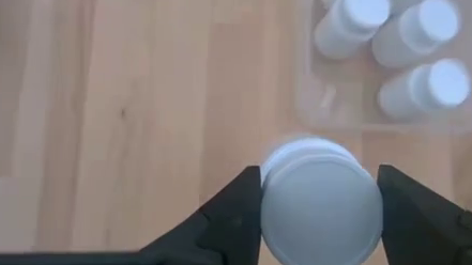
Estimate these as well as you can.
Prompt: gripper aperture needed for the bottle at pixel x=412, y=35?
[A] 3.8 cm
[B] 8.1 cm
Response: [A]

Prompt: distance from camera to the bottle at pixel x=412, y=35?
[A] 9.4 cm
[B] 44.7 cm
[C] 15.8 cm
[D] 26.6 cm
Response: [D]

